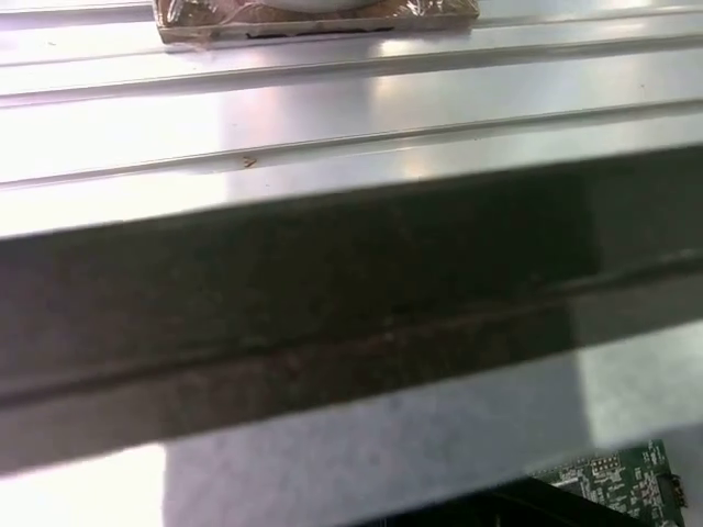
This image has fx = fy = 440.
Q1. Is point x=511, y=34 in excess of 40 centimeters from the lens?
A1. Nope

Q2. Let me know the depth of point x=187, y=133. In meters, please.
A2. About 0.202 meters

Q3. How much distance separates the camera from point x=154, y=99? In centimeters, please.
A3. About 20.2 centimeters

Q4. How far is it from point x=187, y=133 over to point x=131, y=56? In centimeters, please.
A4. About 4.5 centimeters

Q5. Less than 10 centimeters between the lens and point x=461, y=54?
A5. Nope

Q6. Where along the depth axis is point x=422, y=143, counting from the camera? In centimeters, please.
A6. About 22.2 centimeters

